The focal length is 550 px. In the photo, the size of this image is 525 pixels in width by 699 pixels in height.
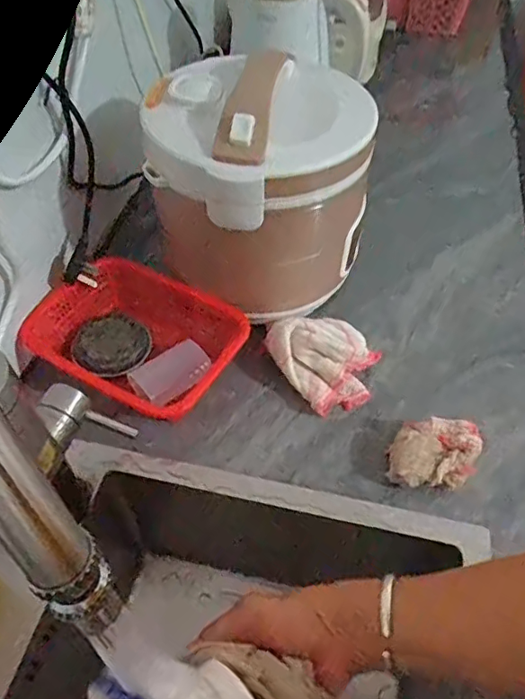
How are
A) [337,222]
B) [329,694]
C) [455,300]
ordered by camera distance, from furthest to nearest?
[455,300]
[337,222]
[329,694]

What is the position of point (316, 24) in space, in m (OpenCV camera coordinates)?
(0.067, -0.401, 0.680)

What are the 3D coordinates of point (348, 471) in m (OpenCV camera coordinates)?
(0.082, 0.117, 0.528)

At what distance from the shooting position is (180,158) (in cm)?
47.6

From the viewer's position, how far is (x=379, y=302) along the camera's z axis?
0.634 meters

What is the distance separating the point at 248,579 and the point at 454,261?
1.472ft

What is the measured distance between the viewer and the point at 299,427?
0.550 meters

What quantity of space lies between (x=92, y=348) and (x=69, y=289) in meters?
0.068

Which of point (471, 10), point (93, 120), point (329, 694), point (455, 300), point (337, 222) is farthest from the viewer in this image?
point (471, 10)

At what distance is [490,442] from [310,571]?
0.254 m

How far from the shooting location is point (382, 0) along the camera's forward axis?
2.838 ft

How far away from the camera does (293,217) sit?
547 millimetres

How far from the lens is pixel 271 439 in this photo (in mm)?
547

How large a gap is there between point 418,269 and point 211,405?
11.89 inches

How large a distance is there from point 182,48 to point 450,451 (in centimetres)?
65.1

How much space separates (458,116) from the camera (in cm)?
93.3

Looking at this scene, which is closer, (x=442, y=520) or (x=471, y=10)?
(x=442, y=520)

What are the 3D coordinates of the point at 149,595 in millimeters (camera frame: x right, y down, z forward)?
(-129, 280, 629)

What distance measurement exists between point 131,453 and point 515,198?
660 millimetres

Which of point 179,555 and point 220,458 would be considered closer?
point 220,458

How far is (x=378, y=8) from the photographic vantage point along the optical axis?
87.8cm

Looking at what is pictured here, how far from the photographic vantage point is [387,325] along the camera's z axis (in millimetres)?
626
